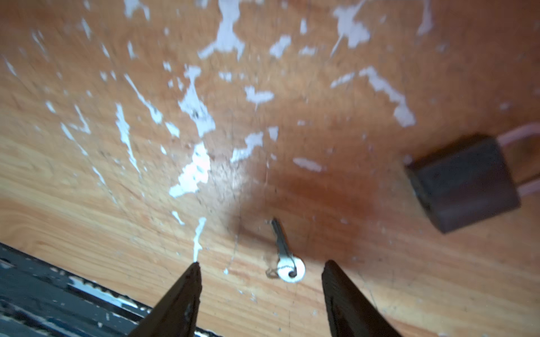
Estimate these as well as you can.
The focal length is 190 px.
Q: Would the small key at (285, 256) have to shift left in the image to move horizontally toward the small dark padlock at (464, 184)?
A. no
B. yes
A: A
Q: If you swept your eyes down from the top edge of the picture, which of the small key at (285, 256) or the small dark padlock at (464, 184) would you come to first?
A. the small key
B. the small dark padlock
A: B
Q: If the gripper moves right in the camera's view, relative to the small dark padlock at (464, 184) is it heading away from it or toward it?
A. away from it
B. toward it
A: B
Q: Viewing this photo on a small screen that starts at the top and scrolls down, which of the small key at (285, 256) or the small dark padlock at (464, 184) comes into view last?
A. the small dark padlock
B. the small key
A: B
